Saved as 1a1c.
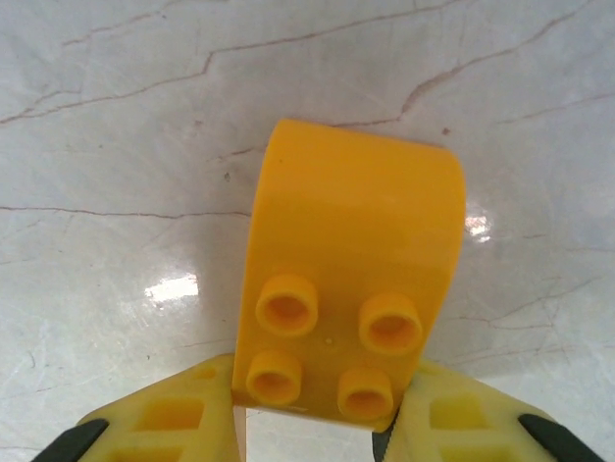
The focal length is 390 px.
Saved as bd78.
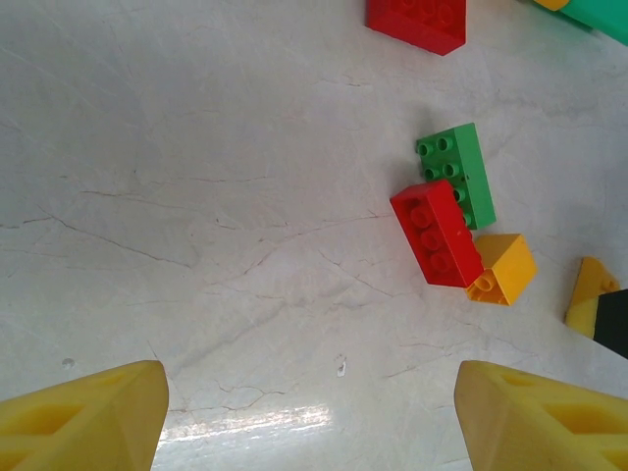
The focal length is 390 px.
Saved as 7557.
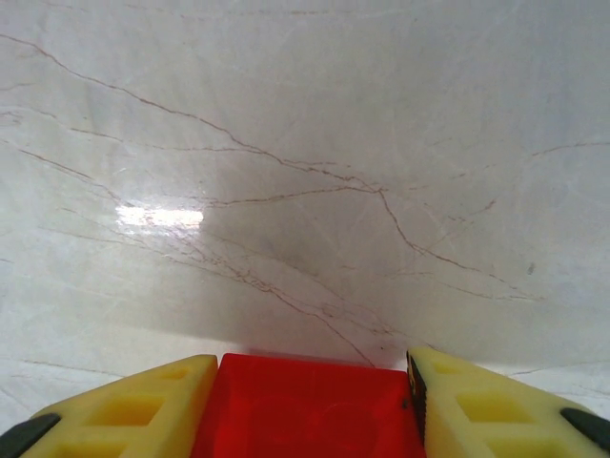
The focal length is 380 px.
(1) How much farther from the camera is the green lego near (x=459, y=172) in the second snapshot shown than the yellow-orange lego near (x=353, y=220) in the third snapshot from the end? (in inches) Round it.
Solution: 7 inches.
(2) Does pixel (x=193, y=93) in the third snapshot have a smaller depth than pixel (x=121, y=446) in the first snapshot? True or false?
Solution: False.
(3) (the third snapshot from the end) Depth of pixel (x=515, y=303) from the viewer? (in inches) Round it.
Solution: Approx. 3 inches.
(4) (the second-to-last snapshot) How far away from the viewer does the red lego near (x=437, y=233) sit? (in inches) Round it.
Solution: Approx. 9 inches.
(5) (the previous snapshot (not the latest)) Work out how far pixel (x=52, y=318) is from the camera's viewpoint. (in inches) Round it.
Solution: Approx. 6 inches.
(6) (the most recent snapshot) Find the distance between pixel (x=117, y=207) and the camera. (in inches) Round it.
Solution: Approx. 4 inches.
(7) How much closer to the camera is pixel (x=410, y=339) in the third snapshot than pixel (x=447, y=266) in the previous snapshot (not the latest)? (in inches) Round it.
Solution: 5 inches.
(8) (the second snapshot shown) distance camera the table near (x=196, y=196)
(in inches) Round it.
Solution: Approx. 7 inches.
